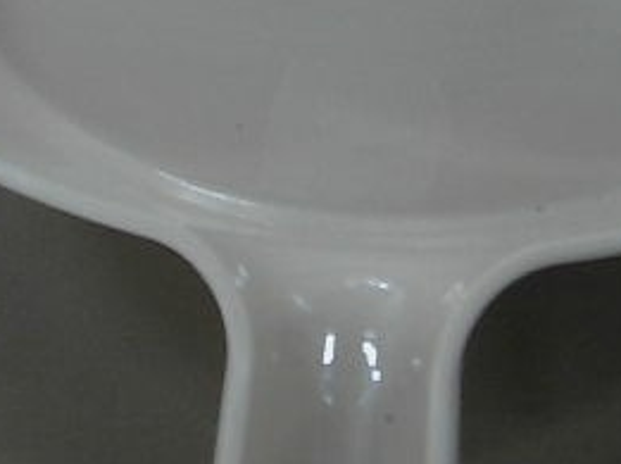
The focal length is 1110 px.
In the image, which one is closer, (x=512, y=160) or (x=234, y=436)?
(x=234, y=436)

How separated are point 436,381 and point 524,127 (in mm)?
88

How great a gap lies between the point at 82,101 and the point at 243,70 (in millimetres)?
32

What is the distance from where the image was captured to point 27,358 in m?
0.214

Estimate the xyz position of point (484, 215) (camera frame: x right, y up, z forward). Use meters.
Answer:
(0.032, 0.003, 0.204)

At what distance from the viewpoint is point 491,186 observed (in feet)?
0.681

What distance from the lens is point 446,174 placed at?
0.209m

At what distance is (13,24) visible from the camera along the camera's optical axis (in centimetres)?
21.7

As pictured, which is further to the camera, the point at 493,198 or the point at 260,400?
the point at 493,198

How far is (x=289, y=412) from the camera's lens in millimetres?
134

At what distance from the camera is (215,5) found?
0.713ft

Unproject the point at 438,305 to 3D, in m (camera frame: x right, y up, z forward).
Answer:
(0.016, -0.009, 0.140)

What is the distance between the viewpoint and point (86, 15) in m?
0.218

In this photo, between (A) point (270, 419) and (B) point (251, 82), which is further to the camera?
(B) point (251, 82)

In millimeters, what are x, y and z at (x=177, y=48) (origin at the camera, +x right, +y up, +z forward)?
(-26, 36, 217)

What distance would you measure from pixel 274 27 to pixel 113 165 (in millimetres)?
42

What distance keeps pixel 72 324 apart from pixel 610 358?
0.102 m

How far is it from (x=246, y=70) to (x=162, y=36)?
1.8 centimetres

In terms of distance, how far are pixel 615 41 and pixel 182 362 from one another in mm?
103

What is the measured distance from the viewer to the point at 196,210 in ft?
0.677

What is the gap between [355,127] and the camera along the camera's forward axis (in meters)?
0.212
